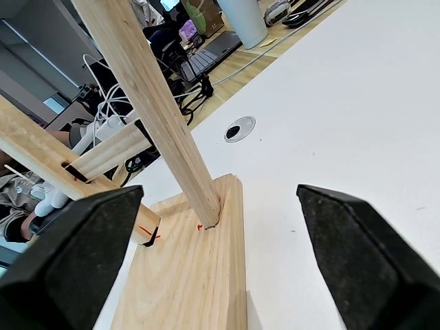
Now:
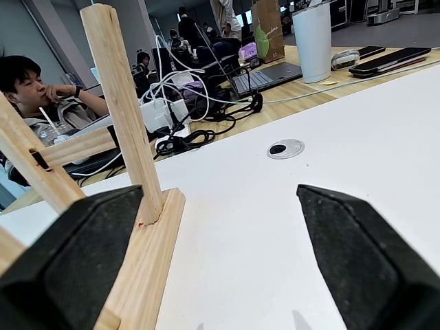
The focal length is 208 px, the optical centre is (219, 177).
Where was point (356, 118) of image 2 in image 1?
[295, 75]
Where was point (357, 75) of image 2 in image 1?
[292, 25]
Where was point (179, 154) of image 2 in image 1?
[150, 164]
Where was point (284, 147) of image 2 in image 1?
[238, 127]
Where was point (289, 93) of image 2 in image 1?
[234, 66]
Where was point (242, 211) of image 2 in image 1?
hidden
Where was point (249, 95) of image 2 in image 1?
[198, 81]
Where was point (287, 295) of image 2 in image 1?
[261, 272]
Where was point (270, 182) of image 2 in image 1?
[232, 168]
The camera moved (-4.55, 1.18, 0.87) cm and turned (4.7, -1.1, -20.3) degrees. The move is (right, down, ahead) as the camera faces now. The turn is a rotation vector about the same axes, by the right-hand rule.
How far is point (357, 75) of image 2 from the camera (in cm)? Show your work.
Same point in image 1: (292, 25)
Lens distortion: small
Without the rotation = (292, 25) rotated by (-4.7, 1.1, 20.3) degrees = (336, 81)
Shift in x = 336 - 357 = -21 px
Pixels from centre = 336 - 219 = 117 px
Depth = (focal length * move right - pixels from centre * move ahead) / shift = (208 * (-4.55) - 117 * 0.87) / (-21) = (-946.4 - 101.79) / (-21) = -1048.19 / (-21) = 49.9 cm
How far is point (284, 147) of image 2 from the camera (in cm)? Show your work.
Same point in image 1: (238, 127)
Lens distortion: small
Without the rotation = (238, 127) rotated by (-4.7, 1.1, 20.3) degrees = (255, 154)
Shift in x = 255 - 284 = -29 px
Pixels from centre = 255 - 219 = 36 px
Depth = (focal length * move right - pixels from centre * move ahead) / shift = (208 * (-4.55) - 36 * 0.87) / (-29) = (-946.4 - 31.32) / (-29) = -977.72 / (-29) = 33.7 cm
